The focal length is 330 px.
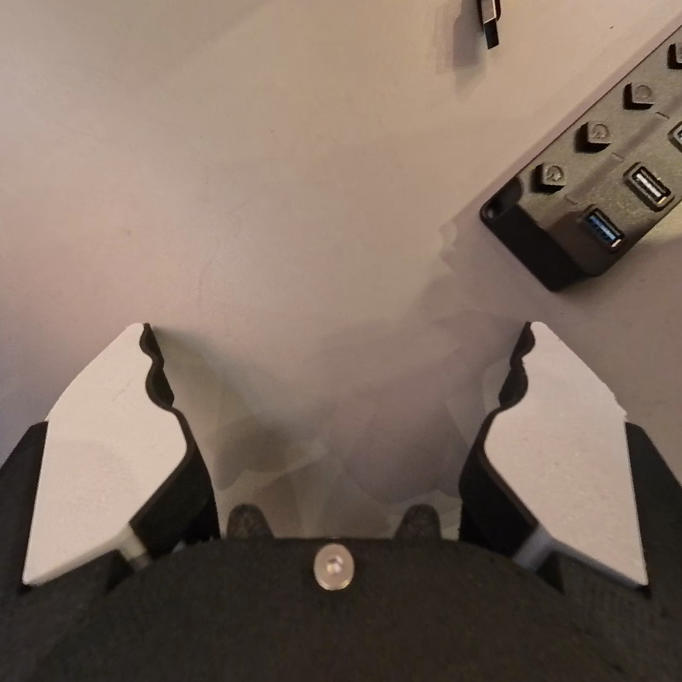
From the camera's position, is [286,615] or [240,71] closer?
[286,615]

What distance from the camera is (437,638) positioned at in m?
0.043

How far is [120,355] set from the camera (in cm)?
9.6

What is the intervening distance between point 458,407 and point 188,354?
108 millimetres

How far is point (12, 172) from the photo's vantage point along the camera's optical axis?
134 millimetres

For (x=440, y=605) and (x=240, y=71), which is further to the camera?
(x=240, y=71)

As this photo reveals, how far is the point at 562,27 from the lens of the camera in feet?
0.460

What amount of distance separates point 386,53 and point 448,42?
0.087 ft

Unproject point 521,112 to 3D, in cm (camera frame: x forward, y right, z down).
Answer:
(13.8, 7.5, -9.5)

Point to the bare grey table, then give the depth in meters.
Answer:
(197, 152), 0.136 meters

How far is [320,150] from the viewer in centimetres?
13.7

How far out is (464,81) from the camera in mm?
139

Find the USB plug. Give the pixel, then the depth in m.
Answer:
(487, 10), 0.125 m

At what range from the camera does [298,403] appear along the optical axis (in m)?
0.131

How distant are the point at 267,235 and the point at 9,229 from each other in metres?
0.105

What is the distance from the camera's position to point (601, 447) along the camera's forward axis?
0.236ft

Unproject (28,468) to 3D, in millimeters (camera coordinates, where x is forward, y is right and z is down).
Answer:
(66, -62, 25)

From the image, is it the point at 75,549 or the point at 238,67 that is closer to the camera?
the point at 75,549

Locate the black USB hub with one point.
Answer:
[610,178]

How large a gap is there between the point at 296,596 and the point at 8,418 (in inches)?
5.84
